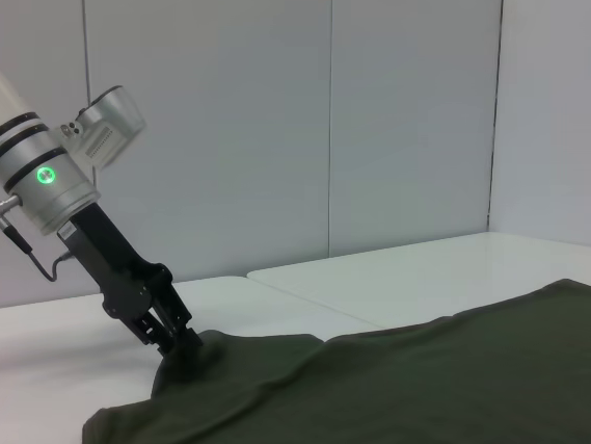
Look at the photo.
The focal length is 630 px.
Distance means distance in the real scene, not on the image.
Between the spot at (295,318) and the spot at (312,335), what's the distance? Round it.
Answer:
about 3 in
What's the depth to the spot at (458,306)? Round it.
Answer:
about 31 in
I need the actual distance from the spot at (473,288) to the spot at (458,306), not the on-screen one. Round it.
Answer:
about 4 in
From where this photo was taken, how far away is the spot at (456,244)? Round it.
Answer:
about 47 in
is the spot at (295,318) further away than 70 in from cam
(yes/no)
Answer:
no
Along the viewing direction, how far away is the spot at (424,229)? Round it.
Answer:
about 49 in
Is the spot at (312,335) more remote from the camera than the spot at (194,278)? (yes/no)
Answer:
no
